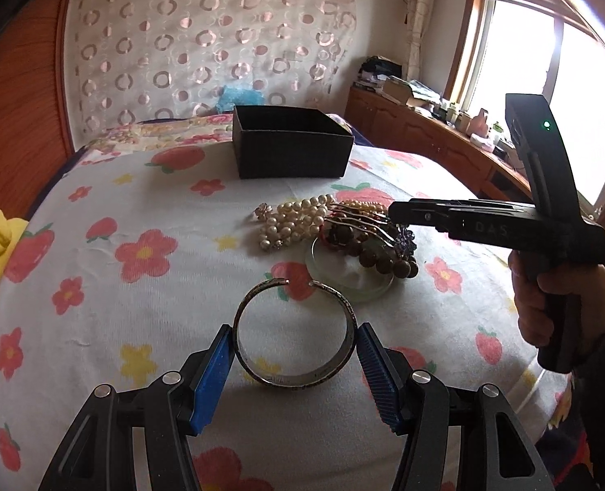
> Please tell me the depth of point (x=343, y=381) as seen from the camera.
0.125 m.
> The open black box seen at (x=291, y=140) and the cluttered wooden cabinet seen at (x=432, y=126): which one is nearer to the camera?
The open black box.
> How far is point (x=144, y=156) from where the picture was taken?
0.285 m.
> camera to the floral cloth seen at (x=92, y=314) distance pls
0.120 m.
> distance camera point (x=104, y=138)
0.872 m.
> distance camera point (x=265, y=98)
1.829 m.
> What's the length of the vector from point (x=303, y=184) to the floral cloth seen at (x=92, y=314)?
0.237 m.
> Is point (x=307, y=85) more distant from the camera than 4 m?
No.
